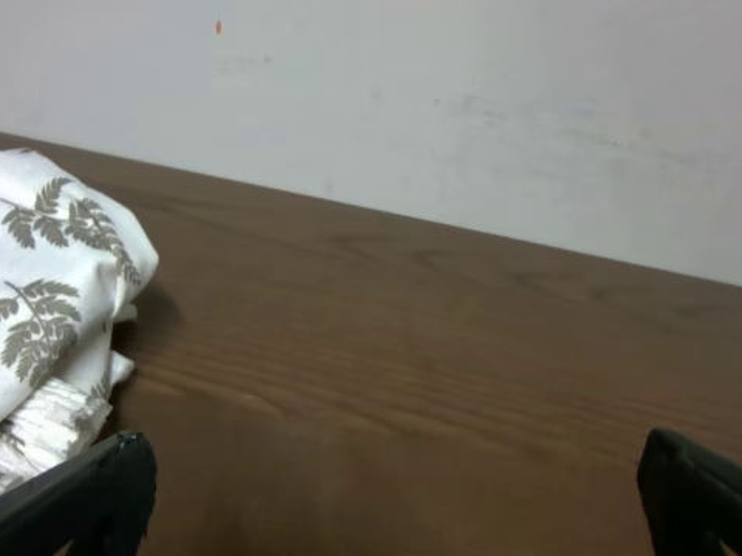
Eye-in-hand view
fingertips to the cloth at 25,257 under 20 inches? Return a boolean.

True

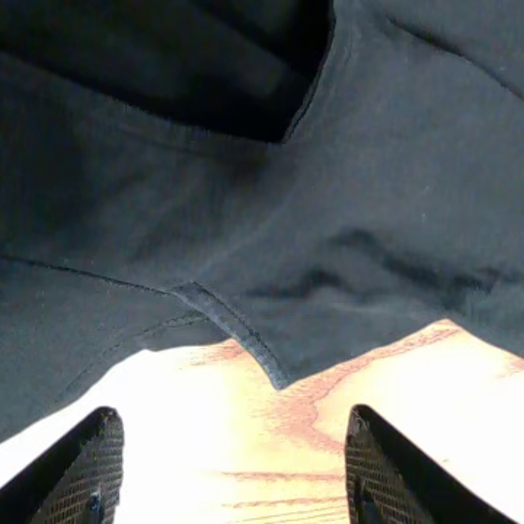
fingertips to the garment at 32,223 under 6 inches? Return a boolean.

True

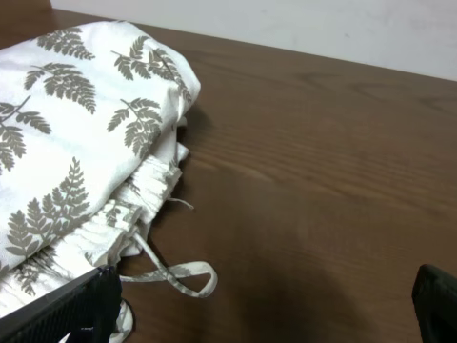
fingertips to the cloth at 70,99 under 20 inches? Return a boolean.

True

